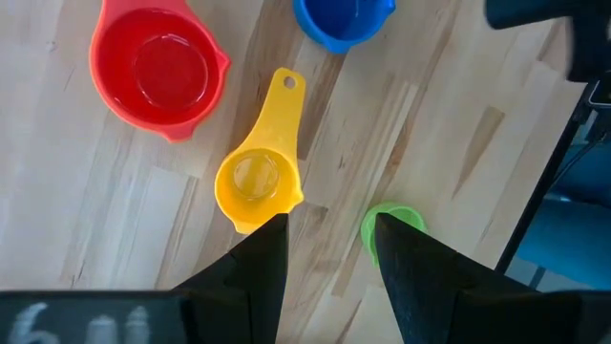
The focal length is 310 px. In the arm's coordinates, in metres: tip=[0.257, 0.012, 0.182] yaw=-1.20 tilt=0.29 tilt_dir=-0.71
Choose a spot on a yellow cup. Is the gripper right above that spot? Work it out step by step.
Yellow cup: at (258, 182)
Spot straight below the gripper: (269, 156)
Gap right in the image ≈ -0.008 m
Gap up in the image ≈ -0.029 m
Image right, in the arm's axes = (cos(yaw), sin(yaw)) = (cos(-1.20), sin(-1.20)) = (0.362, -0.932)
Image up, in the arm's axes = (-sin(yaw), cos(yaw)) = (0.932, 0.362)
Move = gap right × image right + gap up × image up = -0.008 × (0.362, -0.932) + (-0.029) × (0.932, 0.362) = (-0.030, -0.003) m
Target = tip + move = (0.257, 0.012) + (-0.030, -0.003) = (0.227, 0.009) m
Length of the move = √((-0.030)² + (-0.003)²) = 0.030 m
Lined up (within 0.02 m)? 0.030 ≥ 0.02, so no
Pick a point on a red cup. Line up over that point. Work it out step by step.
Red cup: at (159, 62)
Spot straight below the gripper: (269, 156)
Gap right in the image ≈ -0.084 m
Gap up in the image ≈ 0.078 m
Image right, in the arm's axes = (cos(yaw), sin(yaw)) = (cos(-1.20), sin(-1.20)) = (0.362, -0.932)
Image up, in the arm's axes = (-sin(yaw), cos(yaw)) = (0.932, 0.362)
Move = gap right × image right + gap up × image up = -0.084 × (0.362, -0.932) + 0.078 × (0.932, 0.362) = (0.042, 0.107) m
Target = tip + move = (0.257, 0.012) + (0.042, 0.107) = (0.299, 0.119) m
Length of the move = √(0.042² + 0.107²) = 0.115 m
Lined up before the move (within 0.02 m)? 0.115 ≥ 0.02, so no
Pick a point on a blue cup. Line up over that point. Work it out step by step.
Blue cup: at (340, 23)
Spot straight below the gripper: (269, 156)
Gap right in the image ≈ 0.071 m
Gap up in the image ≈ 0.117 m
Image right, in the arm's axes = (cos(yaw), sin(yaw)) = (cos(-1.20), sin(-1.20)) = (0.362, -0.932)
Image up, in the arm's axes = (-sin(yaw), cos(yaw)) = (0.932, 0.362)
Move = gap right × image right + gap up × image up = 0.071 × (0.362, -0.932) + 0.117 × (0.932, 0.362) = (0.135, -0.024) m
Target = tip + move = (0.257, 0.012) + (0.135, -0.024) = (0.392, -0.012) m
Length of the move = √(0.135² + (-0.024)²) = 0.137 m
Lined up before the move (within 0.02 m)? 0.137 ≥ 0.02, so no
